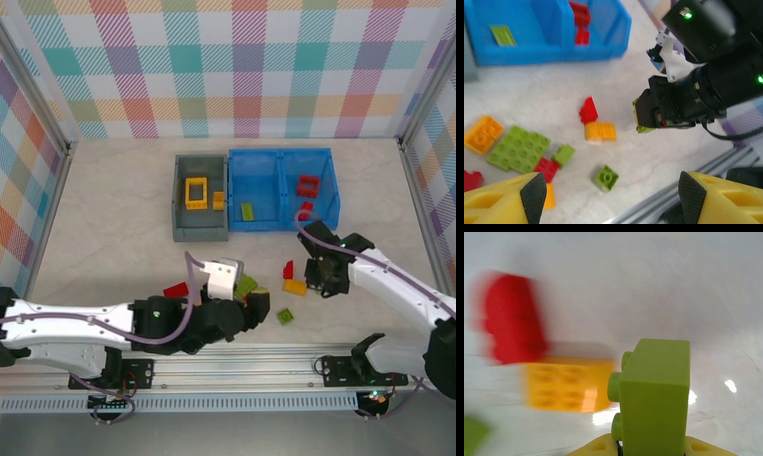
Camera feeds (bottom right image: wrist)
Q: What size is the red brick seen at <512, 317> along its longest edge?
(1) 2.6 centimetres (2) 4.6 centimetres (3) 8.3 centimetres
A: 2
